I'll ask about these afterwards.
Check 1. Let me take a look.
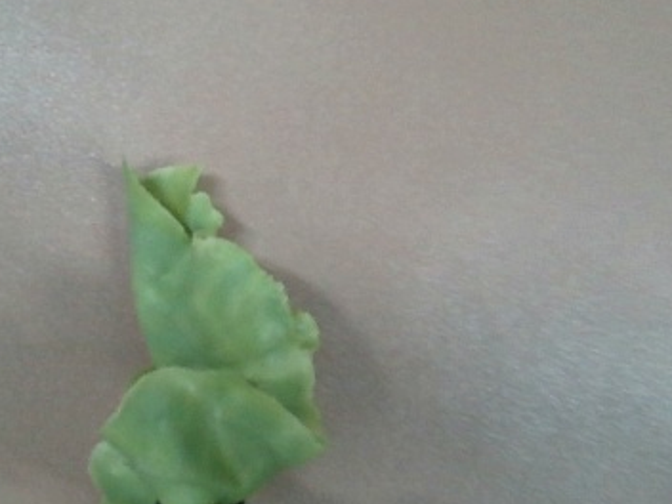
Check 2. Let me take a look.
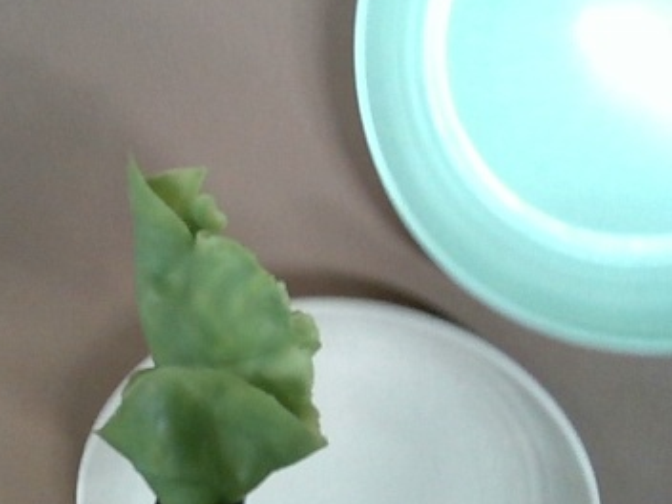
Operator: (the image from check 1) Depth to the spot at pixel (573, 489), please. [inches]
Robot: 7 inches
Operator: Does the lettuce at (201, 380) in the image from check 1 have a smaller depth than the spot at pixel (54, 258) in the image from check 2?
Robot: yes
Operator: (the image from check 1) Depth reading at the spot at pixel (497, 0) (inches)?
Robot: 7 inches
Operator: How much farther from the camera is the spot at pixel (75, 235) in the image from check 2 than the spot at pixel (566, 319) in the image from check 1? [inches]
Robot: 3 inches
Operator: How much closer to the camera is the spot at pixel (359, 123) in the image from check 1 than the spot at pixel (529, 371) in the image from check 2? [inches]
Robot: 4 inches
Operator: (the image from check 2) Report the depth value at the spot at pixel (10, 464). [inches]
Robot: 12 inches
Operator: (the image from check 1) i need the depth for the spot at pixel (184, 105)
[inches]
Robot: 7 inches
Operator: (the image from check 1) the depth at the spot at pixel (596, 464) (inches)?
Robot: 7 inches
